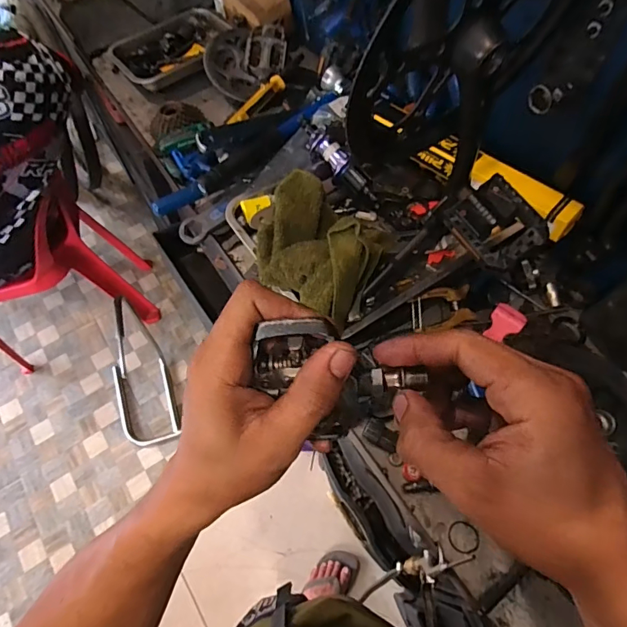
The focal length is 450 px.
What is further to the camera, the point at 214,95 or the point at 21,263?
the point at 21,263

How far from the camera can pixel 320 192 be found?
66.5 cm

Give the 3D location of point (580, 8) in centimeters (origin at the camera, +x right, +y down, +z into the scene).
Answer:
(28.9, -33.0, 48.3)

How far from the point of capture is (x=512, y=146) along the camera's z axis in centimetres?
63.1

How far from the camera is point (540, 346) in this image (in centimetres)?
62.9

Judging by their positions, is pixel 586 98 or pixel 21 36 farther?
pixel 21 36

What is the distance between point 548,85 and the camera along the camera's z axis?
1.795 ft

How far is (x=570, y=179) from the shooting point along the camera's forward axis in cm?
59.3

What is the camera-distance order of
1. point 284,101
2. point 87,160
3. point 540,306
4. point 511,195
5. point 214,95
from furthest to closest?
point 87,160
point 214,95
point 284,101
point 540,306
point 511,195

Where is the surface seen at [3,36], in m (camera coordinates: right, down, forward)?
(-0.584, -0.522, 0.843)

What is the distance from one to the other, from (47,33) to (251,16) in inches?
35.72

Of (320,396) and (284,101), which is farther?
(284,101)

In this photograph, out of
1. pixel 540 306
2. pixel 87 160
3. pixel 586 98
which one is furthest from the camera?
pixel 87 160

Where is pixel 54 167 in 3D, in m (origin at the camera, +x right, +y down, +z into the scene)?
(-0.587, -0.331, 1.015)

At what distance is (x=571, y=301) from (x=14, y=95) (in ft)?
3.459

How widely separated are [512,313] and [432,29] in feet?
1.500

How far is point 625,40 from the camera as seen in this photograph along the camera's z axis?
0.466m

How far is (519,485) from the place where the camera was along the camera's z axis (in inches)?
7.35

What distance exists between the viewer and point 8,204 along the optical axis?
3.154 ft

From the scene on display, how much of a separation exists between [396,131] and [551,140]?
0.335 m

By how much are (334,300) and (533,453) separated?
35.6cm

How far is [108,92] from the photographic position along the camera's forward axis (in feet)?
3.096
